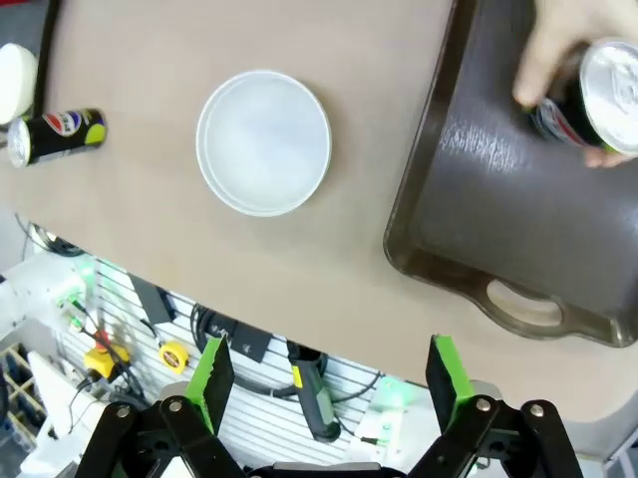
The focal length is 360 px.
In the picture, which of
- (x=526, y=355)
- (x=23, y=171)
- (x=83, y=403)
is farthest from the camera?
(x=83, y=403)

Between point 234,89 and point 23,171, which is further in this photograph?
point 23,171

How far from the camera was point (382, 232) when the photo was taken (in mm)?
316

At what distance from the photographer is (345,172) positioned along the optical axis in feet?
1.007

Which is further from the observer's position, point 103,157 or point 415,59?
point 103,157

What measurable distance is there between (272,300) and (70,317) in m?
0.559

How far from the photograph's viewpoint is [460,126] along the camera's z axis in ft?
0.871

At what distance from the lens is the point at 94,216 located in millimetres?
405

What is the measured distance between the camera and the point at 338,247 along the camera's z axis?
33.2 cm

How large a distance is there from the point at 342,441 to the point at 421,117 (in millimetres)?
590

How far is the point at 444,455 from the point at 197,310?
0.555 meters

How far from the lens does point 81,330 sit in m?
0.624

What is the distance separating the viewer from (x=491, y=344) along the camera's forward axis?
0.323m

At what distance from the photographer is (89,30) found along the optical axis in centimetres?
32.0

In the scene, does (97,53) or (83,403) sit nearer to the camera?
(97,53)

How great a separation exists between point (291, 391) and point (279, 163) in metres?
0.431

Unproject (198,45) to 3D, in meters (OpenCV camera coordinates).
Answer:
(-0.121, -0.196, 0.299)

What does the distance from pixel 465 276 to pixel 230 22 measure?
314 millimetres

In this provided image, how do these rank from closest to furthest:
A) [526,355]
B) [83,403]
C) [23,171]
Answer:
[526,355], [23,171], [83,403]

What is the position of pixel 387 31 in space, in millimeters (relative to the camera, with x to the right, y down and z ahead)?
(52, -176, 256)

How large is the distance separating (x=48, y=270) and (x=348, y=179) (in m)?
0.643

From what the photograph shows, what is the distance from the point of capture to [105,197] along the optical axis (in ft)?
1.278

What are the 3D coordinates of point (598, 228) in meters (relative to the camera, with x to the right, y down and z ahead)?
(0.244, -0.016, 0.256)
